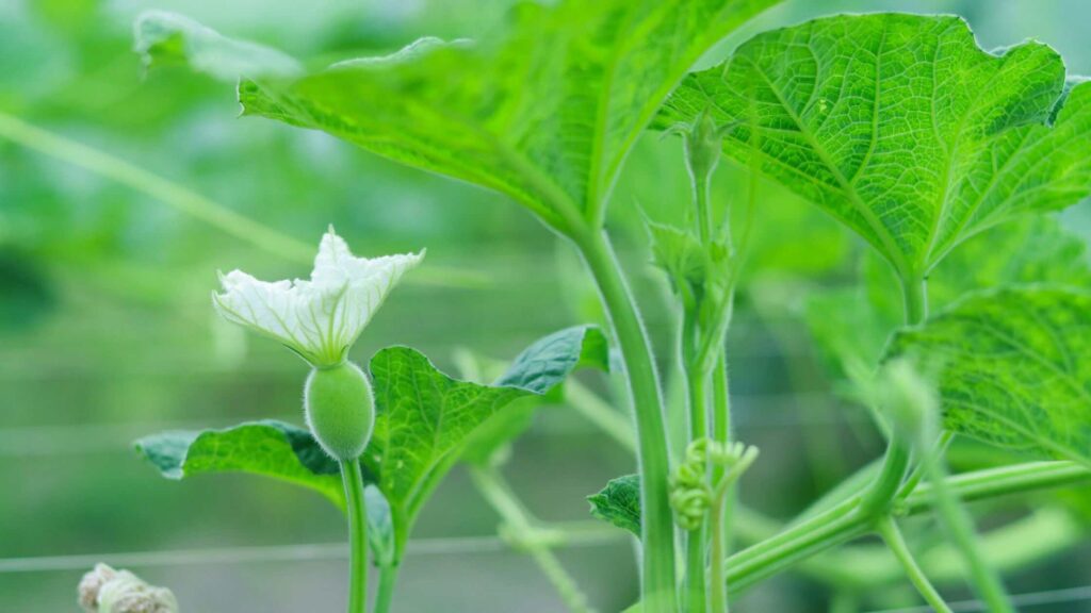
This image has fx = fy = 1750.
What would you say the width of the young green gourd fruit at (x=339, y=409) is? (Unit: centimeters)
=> roughly 2.4 cm
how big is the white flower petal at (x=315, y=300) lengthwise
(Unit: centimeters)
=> roughly 7.0 cm
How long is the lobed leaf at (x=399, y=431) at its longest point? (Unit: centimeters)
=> roughly 17.8 cm
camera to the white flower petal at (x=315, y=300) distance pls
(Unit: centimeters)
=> roughly 59.4 cm
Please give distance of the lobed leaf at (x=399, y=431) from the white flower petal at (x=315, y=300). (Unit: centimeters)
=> roughly 10.5 cm
